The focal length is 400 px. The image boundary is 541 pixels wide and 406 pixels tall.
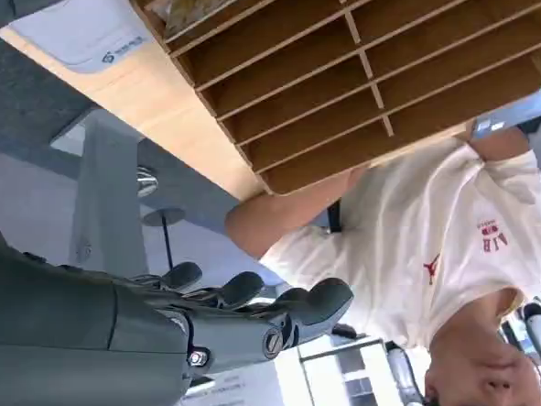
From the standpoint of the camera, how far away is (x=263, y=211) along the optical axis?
657mm

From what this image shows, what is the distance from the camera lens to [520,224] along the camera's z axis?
0.90 meters

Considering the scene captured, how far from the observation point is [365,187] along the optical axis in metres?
0.86

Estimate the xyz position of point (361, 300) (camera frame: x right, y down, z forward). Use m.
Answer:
(0.177, 0.192, 0.806)

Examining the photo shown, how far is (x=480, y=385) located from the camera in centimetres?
68.1

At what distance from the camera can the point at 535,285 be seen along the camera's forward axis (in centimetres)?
88.6

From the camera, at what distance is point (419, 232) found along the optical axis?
0.82 m

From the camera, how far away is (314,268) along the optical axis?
2.633ft

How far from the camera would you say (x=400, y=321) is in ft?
2.68

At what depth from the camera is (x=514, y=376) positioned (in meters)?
0.67

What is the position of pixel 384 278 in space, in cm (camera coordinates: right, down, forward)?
(22.2, 14.8, 80.4)
